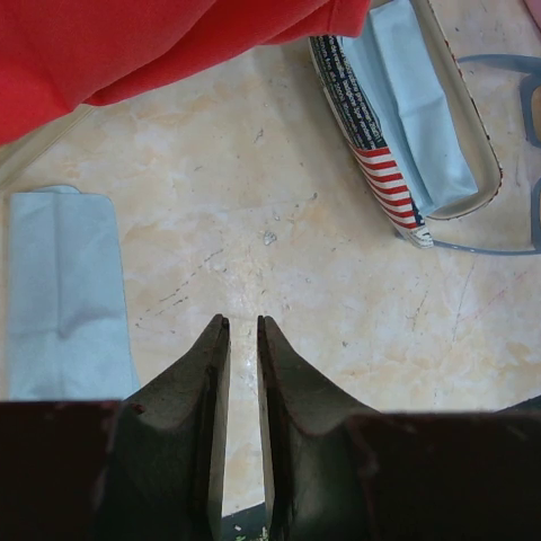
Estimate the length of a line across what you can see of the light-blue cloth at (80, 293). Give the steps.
Actual span ≈ 5.9 cm
Edge pixels: (7, 293), (124, 293)
Apparent span = 124 - 7 = 117 px
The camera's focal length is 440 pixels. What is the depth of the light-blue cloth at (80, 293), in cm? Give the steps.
Depth = focal length * actual span / apparent span = 440 * 5.9 / 117 = 22.2 cm
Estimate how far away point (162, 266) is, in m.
0.256
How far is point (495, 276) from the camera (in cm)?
35.2
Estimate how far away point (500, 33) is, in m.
0.359
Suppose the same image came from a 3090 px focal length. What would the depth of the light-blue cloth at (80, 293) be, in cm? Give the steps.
Depth = focal length * actual span / apparent span = 3090 * 5.9 / 117 = 155.8 cm
